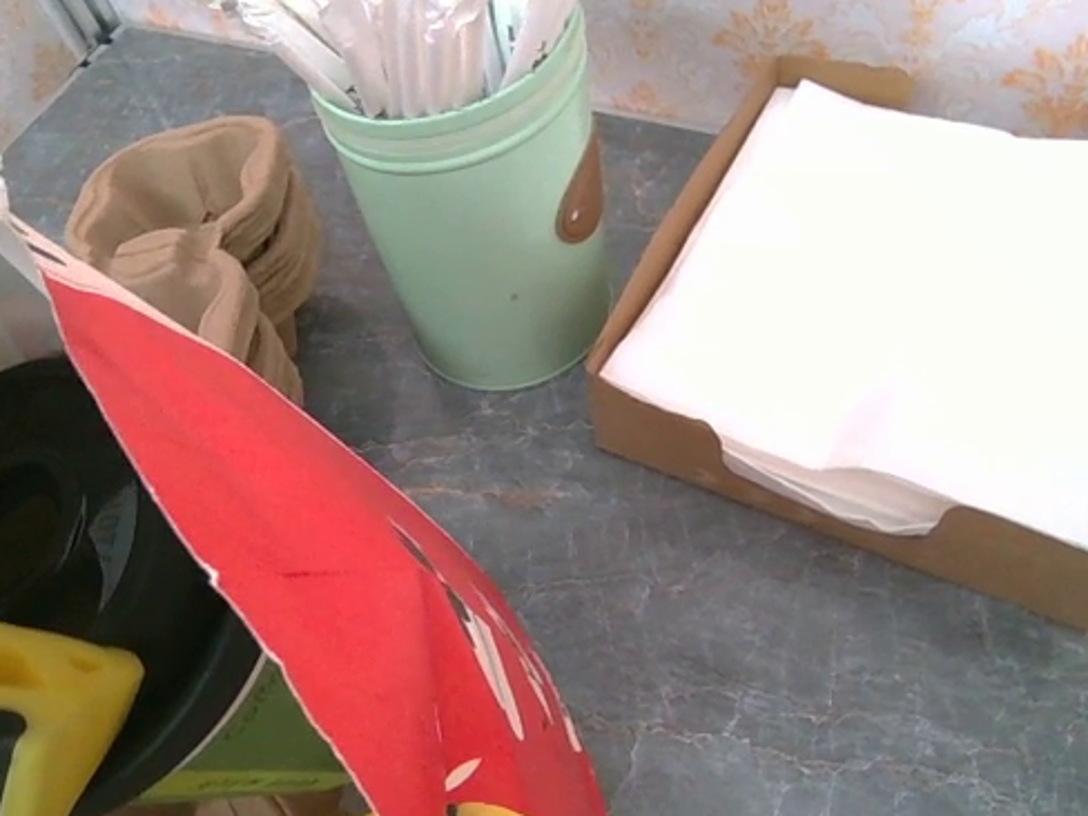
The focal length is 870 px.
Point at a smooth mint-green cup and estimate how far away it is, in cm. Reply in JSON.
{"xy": [480, 195], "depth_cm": 33.0}
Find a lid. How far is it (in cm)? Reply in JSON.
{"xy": [14, 516], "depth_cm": 14.9}
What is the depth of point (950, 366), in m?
0.329
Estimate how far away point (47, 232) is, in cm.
58.5
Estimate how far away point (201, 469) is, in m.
0.083
